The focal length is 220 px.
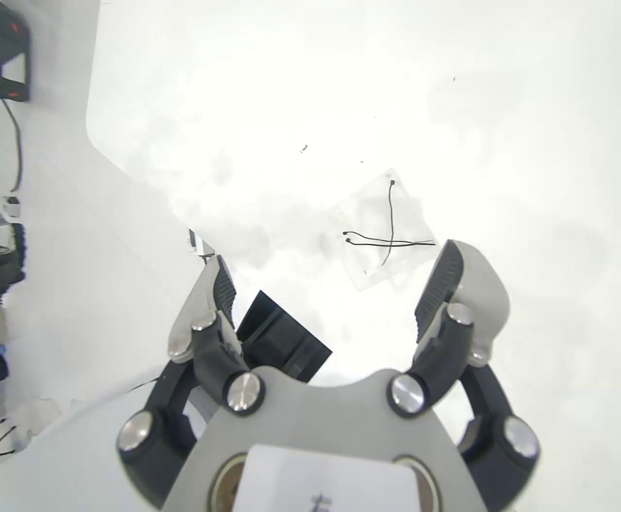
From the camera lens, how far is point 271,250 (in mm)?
308

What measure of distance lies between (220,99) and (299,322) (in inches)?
13.24

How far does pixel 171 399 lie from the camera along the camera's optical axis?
68 millimetres

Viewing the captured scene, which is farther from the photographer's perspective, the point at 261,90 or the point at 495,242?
the point at 261,90

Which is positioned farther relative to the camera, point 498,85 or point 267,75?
point 267,75

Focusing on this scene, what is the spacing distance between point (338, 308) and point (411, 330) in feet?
0.30

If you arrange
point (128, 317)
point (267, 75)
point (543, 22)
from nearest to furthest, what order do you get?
point (543, 22), point (267, 75), point (128, 317)

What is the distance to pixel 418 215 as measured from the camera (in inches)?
9.08

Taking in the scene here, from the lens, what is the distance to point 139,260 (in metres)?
1.58

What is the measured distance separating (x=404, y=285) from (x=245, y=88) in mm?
326

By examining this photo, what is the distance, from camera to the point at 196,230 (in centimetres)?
35.7

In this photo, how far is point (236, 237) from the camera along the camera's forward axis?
1.075ft

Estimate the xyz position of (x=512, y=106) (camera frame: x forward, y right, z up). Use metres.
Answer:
(0.190, 0.161, 0.117)

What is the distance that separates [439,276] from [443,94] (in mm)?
205

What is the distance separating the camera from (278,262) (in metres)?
0.31

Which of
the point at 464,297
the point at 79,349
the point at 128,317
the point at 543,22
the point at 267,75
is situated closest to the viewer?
the point at 464,297

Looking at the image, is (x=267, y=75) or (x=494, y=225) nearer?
(x=494, y=225)

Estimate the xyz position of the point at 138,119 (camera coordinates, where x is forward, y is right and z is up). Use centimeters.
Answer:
(37.2, -32.9, 20.7)

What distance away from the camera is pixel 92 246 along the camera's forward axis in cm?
180.9

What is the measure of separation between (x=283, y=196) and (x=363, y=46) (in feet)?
0.61

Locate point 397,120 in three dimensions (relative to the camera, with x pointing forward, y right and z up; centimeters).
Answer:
(22.6, 7.2, 12.6)

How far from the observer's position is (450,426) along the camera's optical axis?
24.7 centimetres

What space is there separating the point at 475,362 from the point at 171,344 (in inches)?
4.22
